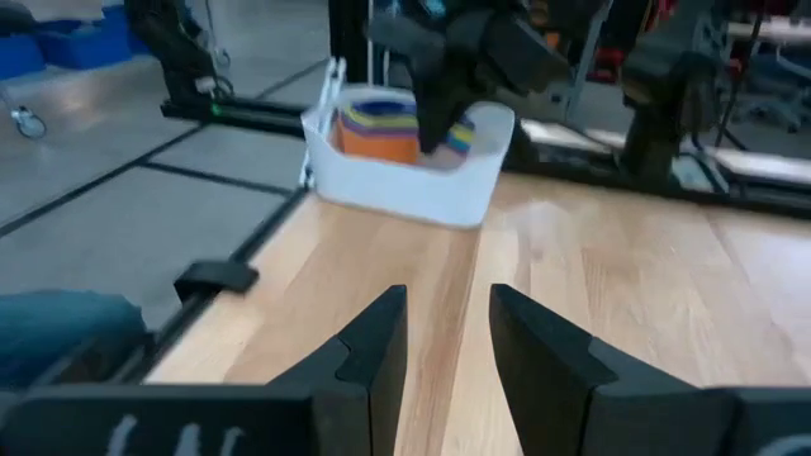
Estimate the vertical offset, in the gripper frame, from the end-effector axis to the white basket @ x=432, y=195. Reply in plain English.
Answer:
It's 4.5 cm down.
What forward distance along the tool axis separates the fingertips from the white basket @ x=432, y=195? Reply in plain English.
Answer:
26.2 cm forward.
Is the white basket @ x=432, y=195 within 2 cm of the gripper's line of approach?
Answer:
No
